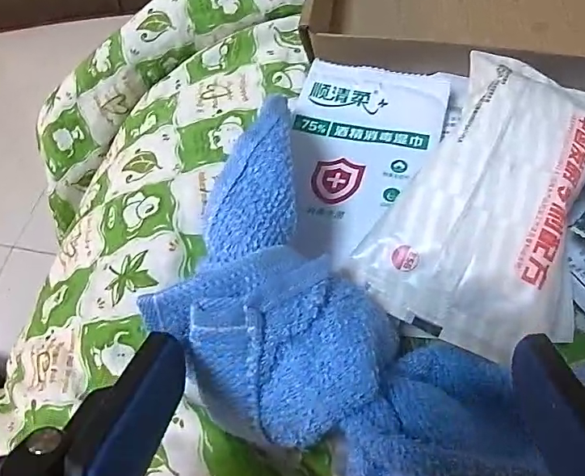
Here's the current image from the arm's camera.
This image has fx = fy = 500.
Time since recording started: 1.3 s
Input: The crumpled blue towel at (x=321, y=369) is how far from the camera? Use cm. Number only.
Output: 12.3
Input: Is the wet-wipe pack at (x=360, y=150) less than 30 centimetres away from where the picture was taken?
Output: Yes.
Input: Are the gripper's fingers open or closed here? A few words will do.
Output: Open, fingers spread apart
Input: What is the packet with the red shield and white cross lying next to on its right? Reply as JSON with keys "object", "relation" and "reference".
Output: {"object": "packet with the red shield and white cross", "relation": "next to", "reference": "translucent white packet with red lettering"}
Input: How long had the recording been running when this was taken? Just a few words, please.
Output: 1.3 seconds
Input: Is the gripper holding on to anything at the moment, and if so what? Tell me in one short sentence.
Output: It doesn't appear to be gripping anything.
